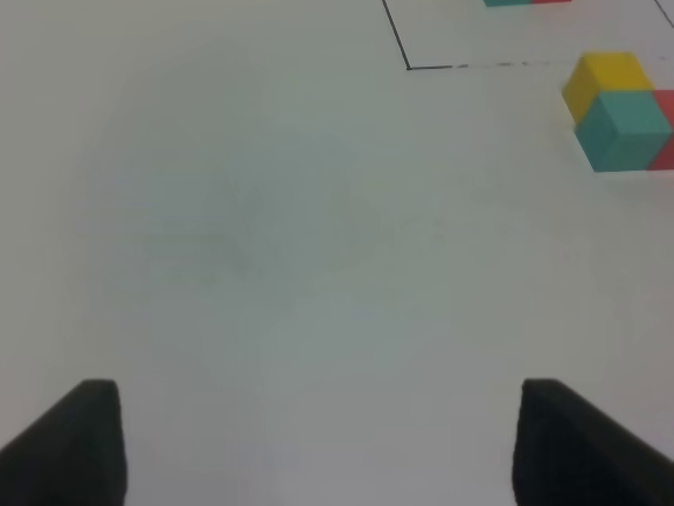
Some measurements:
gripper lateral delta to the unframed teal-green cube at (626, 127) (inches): right: 8.0
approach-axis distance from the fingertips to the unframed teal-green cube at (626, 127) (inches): 13.6
